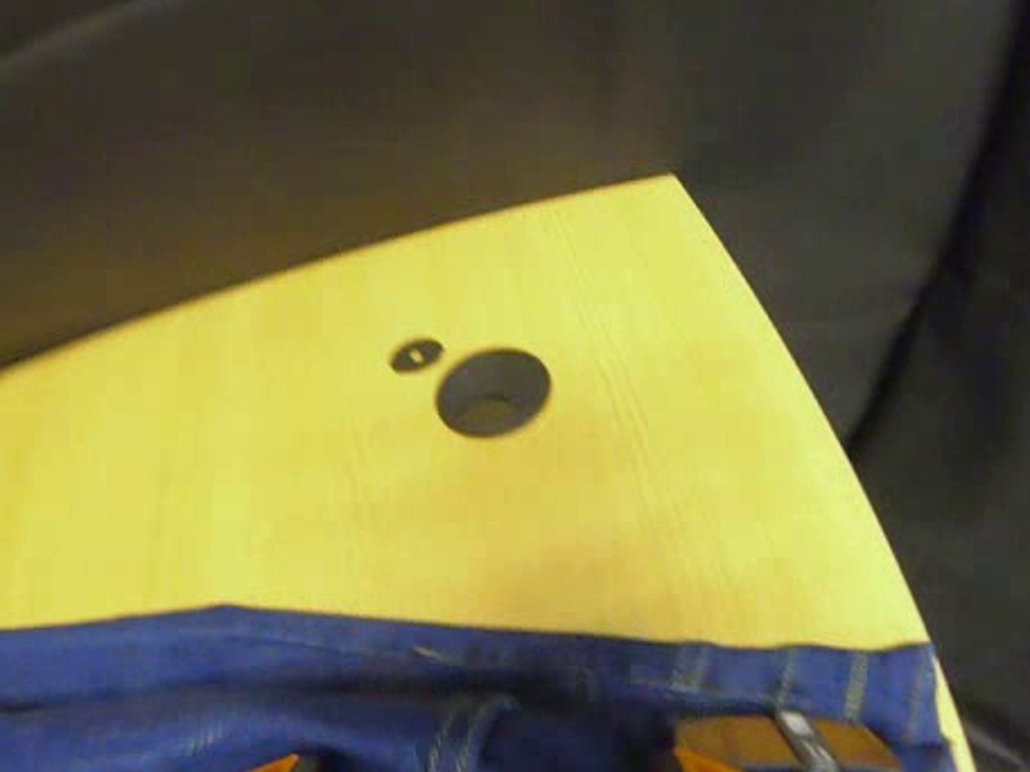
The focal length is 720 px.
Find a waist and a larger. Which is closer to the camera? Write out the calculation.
Waist: pixel (604, 703), depth ≈ 22.7 cm
Larger: pixel (493, 391), depth ≈ 32.6 cm
Comparison: 22.7 < 32.6
Closer: waist
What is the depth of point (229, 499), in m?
0.324
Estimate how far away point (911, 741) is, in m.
0.184
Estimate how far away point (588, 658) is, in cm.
23.8
